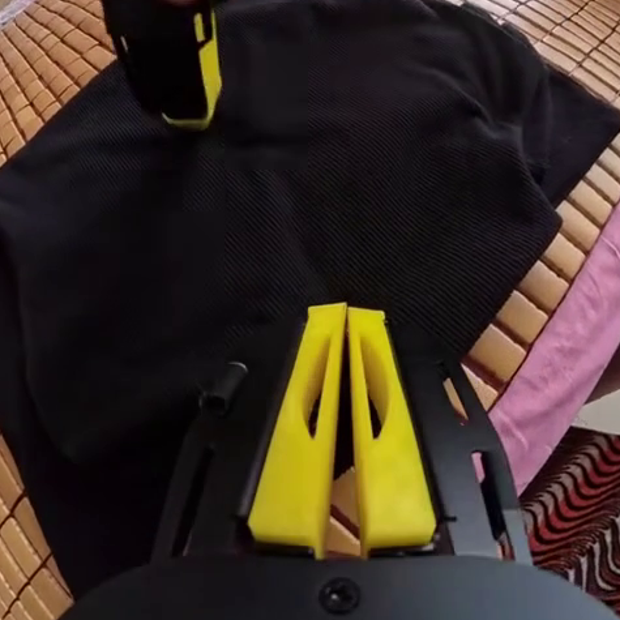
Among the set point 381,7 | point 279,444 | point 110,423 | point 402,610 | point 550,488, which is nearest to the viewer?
point 402,610

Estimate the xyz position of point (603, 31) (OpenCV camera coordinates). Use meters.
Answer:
(0.272, -0.271, 0.214)

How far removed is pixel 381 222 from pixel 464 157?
0.062m

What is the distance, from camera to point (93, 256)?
0.599 feet

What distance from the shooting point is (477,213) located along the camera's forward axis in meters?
0.166

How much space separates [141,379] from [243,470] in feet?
0.355

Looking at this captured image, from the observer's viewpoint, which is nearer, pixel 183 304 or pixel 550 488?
pixel 183 304

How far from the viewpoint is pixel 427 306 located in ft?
0.516

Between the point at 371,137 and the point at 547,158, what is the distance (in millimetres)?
104

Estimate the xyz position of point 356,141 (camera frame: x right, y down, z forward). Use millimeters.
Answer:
(23, -89, 181)

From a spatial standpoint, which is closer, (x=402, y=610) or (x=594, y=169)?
(x=402, y=610)

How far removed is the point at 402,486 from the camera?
0.067 m

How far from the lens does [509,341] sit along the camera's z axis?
15.8 centimetres

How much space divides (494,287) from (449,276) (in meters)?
0.022

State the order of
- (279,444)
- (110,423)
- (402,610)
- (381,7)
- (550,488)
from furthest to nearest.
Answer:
(550,488) > (381,7) > (110,423) > (279,444) > (402,610)

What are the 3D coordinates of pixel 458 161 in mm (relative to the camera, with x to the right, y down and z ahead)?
(77, -79, 173)

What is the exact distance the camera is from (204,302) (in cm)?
17.0

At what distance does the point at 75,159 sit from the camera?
20.7cm

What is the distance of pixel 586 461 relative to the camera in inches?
10.35

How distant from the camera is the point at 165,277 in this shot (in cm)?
17.5

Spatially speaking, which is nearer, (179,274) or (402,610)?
(402,610)

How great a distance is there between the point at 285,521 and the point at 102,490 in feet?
0.483

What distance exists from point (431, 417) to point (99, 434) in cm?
14.6
